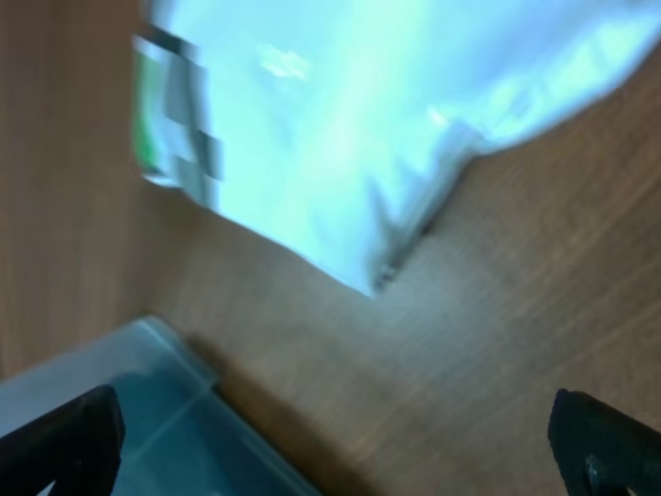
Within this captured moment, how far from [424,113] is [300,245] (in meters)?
0.072

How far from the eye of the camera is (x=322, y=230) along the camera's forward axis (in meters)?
0.169

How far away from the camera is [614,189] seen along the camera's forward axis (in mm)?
136

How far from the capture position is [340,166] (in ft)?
0.495

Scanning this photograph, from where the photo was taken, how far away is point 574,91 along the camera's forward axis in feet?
0.427

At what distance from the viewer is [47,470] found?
7.3cm

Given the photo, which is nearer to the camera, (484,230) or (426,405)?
(484,230)

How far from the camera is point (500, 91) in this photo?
13.3 centimetres

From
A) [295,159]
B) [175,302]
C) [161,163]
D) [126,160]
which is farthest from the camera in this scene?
[175,302]

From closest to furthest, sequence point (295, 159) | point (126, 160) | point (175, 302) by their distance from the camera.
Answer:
point (295, 159) < point (126, 160) < point (175, 302)

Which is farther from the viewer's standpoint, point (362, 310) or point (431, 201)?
point (362, 310)

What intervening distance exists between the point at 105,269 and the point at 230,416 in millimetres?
141

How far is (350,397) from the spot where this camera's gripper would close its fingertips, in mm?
155

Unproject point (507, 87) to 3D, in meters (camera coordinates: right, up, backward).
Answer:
(0.054, 0.049, -0.133)

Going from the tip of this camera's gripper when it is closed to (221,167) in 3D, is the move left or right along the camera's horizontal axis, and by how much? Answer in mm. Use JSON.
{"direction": "left", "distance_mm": 47}

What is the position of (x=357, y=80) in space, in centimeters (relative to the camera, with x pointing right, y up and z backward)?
(0.8, 5.0, -13.3)

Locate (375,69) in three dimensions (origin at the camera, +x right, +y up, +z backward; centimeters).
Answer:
(1.3, 5.2, -13.0)

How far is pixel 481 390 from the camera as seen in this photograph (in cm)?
19.4

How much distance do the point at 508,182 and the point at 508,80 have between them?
0.117 feet

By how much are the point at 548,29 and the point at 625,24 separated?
0.019 m

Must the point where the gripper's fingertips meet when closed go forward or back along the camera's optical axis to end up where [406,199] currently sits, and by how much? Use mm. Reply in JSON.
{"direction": "forward", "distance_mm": 53}

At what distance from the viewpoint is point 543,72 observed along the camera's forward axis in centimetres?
13.1

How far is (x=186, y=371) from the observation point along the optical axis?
30.6 cm

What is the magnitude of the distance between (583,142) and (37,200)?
1.200 ft

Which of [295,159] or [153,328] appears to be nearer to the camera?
[295,159]

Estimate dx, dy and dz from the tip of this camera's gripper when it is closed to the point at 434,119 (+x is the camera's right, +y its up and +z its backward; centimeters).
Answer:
(2.8, 7.4, -4.0)

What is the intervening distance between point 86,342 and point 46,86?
0.735 feet
